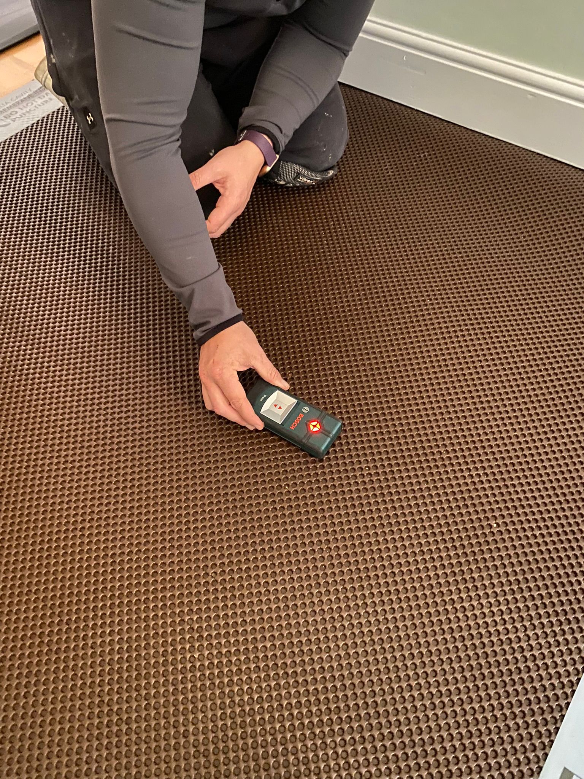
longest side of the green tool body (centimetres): 13
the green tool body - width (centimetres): 6
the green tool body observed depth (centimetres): 99
